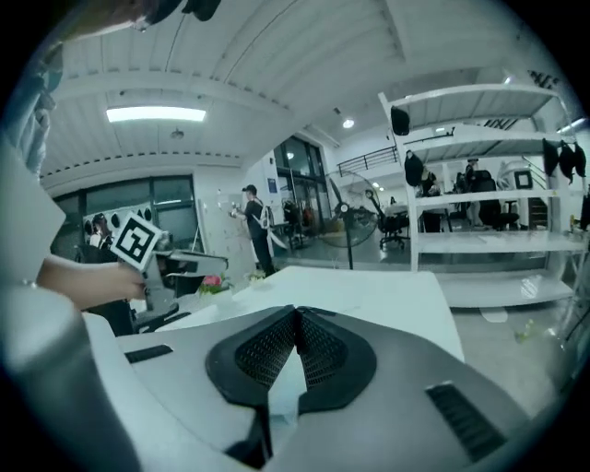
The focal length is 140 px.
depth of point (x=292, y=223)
4.190 m.
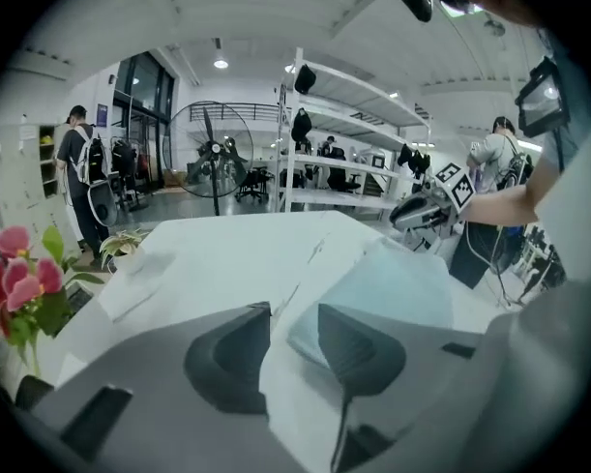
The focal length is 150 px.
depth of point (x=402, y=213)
0.299 m.
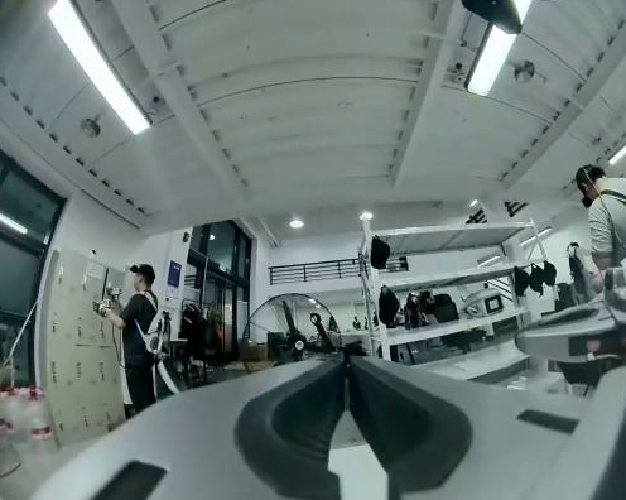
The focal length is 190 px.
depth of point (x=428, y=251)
1.926 m.
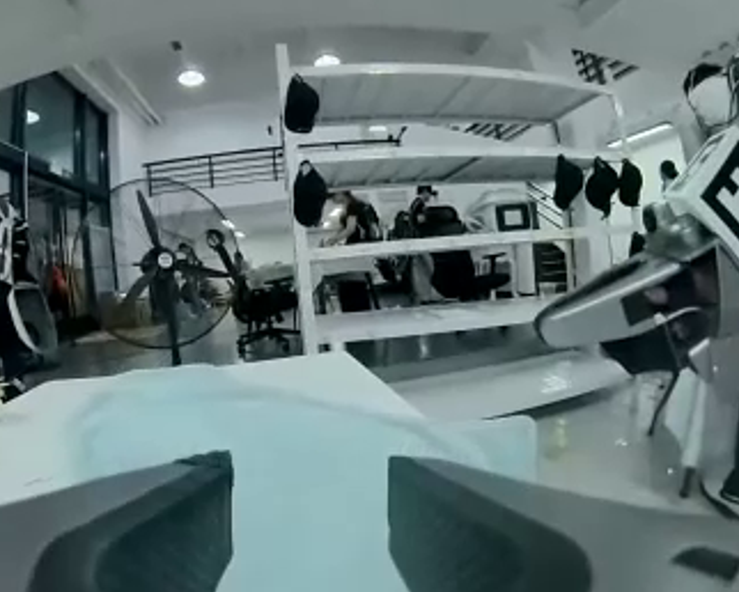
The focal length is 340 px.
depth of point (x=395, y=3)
1.974 m.
